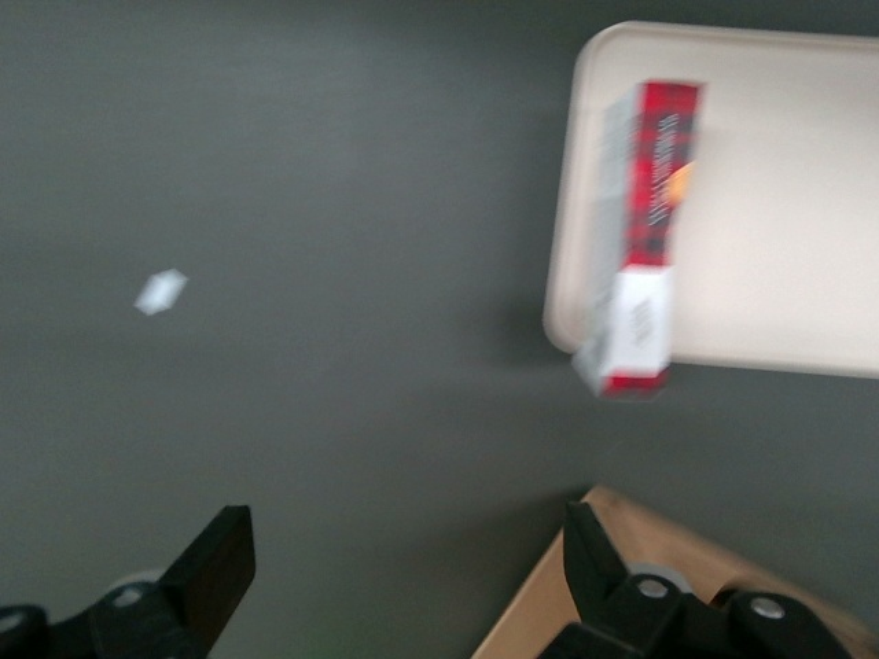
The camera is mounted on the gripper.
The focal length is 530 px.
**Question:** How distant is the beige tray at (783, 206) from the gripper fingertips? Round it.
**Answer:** 45 cm

